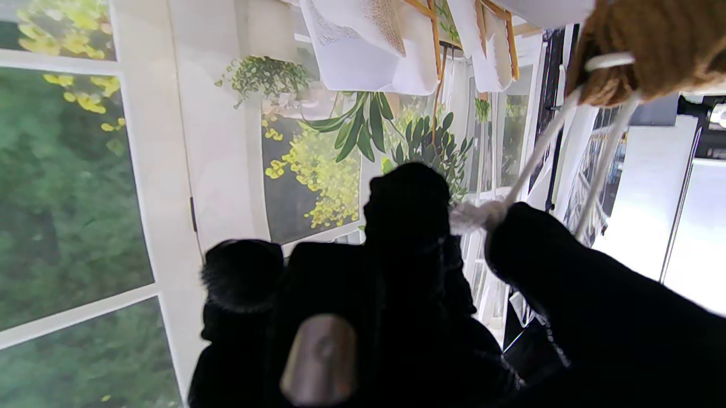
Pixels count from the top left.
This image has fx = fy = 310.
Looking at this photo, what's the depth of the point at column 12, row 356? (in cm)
The point at column 12, row 356 sits about 24.4 cm away.

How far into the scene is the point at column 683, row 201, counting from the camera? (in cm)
Depth: 212.7 cm.

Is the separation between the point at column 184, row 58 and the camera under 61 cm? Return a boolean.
True

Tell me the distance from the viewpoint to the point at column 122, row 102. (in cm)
Close to 27.9 cm.

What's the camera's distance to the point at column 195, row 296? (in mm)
The point at column 195, row 296 sits about 356 mm away.

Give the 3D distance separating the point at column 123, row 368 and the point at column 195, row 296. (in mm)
~89 mm

